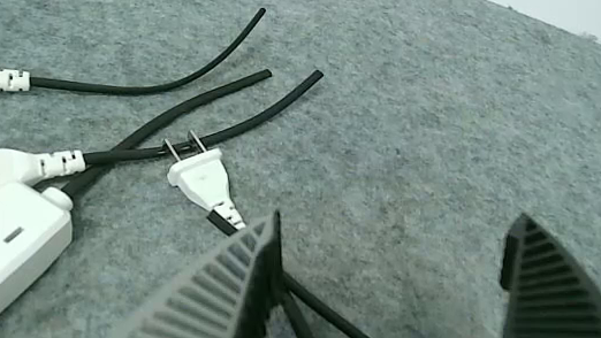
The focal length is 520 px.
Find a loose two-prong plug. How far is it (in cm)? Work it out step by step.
Position in the image: (200, 176)
Endpoints: (182, 191), (227, 176)
Apparent size = √((227 - 182)² + (191 - 176)²) = 47 px
Actual size ≈ 1.7 cm
Distance from the camera = focal length × actual size / apparent size = 520 × 1.7 / 47 = 18.8 cm
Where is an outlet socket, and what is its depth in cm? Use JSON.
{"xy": [4, 246], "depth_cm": 14.9}
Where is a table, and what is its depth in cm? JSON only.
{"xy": [453, 125], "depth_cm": 26.5}
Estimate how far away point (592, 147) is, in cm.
29.0
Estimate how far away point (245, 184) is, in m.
0.206
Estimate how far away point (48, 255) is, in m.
0.161
